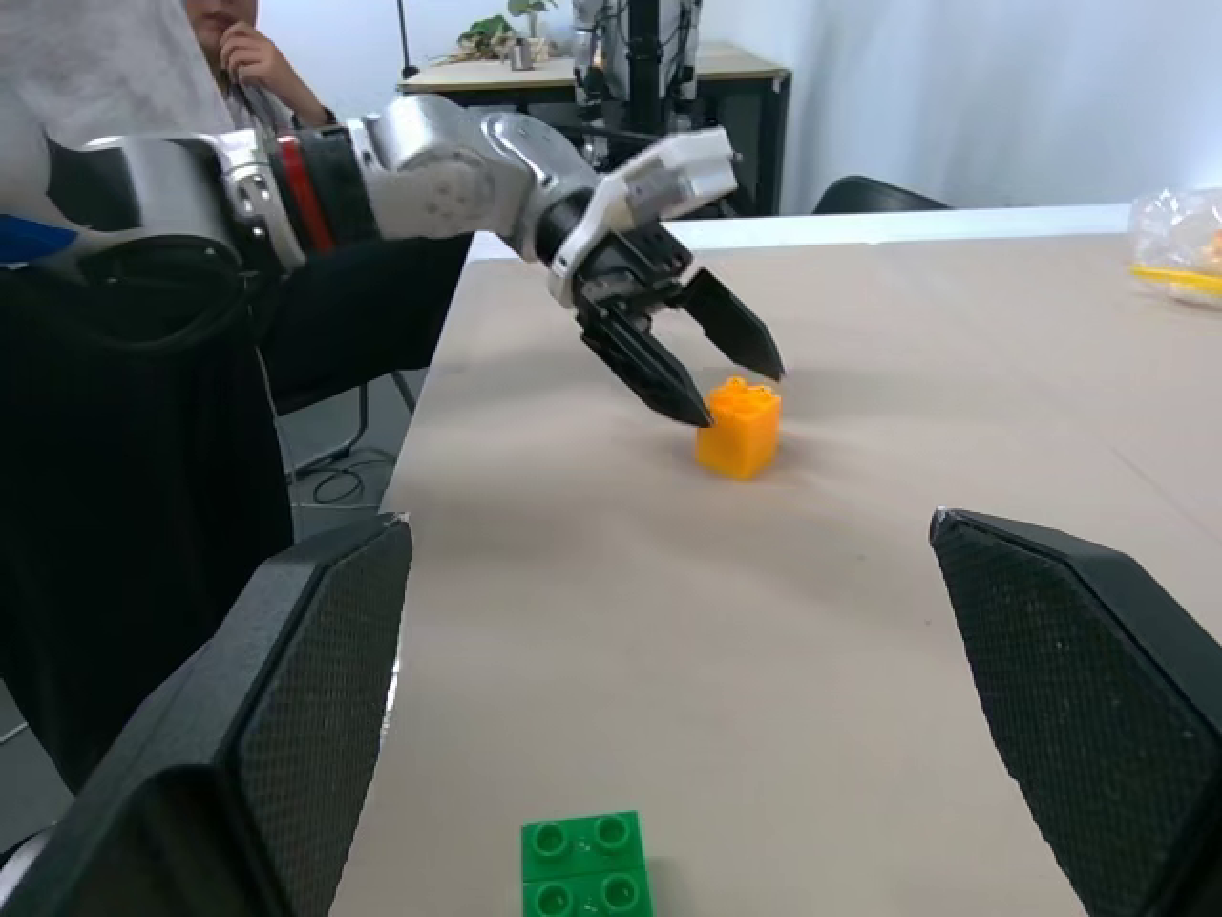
**Question:** Tell me the distance from the viewpoint to the yellow-orange cube located at <736, 447>. Roughly is fine.
**Answer:** roughly 0.37m

**Question:** How much does the green cube located at <566, 849> measure along its longest side? Roughly is fine.
**Answer:** roughly 0.03m

